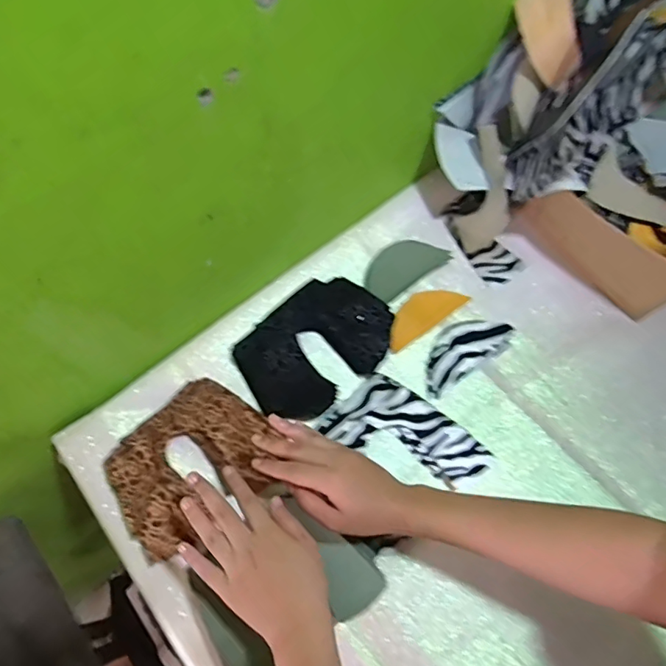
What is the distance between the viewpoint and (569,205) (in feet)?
1.86

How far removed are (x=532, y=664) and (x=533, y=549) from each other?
0.17 meters

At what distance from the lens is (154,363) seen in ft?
1.97

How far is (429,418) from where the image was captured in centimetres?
56.2

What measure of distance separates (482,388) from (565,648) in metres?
0.26

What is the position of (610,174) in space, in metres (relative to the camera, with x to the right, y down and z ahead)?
(0.285, -0.163, 0.555)

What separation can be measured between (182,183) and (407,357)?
1.003 feet

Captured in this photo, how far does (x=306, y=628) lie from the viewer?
1.274ft

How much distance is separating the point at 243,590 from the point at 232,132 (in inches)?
14.43

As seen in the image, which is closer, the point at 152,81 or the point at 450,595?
the point at 152,81

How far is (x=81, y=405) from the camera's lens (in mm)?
575

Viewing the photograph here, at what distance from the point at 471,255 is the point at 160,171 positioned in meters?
0.39

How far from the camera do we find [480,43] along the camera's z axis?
1.856ft

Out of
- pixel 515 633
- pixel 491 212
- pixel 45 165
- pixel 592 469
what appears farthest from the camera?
pixel 491 212

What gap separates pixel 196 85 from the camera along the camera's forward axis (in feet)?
1.20

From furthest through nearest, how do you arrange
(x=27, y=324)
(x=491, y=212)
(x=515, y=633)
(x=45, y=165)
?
(x=491, y=212)
(x=515, y=633)
(x=27, y=324)
(x=45, y=165)

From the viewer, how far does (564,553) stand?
0.40 metres

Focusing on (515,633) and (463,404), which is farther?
(463,404)

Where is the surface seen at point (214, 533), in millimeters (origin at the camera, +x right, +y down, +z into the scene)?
(-100, 170, 435)

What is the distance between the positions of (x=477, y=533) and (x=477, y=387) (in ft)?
0.64

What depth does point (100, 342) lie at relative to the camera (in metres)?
0.51

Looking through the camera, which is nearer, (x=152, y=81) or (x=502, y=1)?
(x=152, y=81)

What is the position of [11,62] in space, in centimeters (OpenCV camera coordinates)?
(-17.1, -14.4, 27.7)
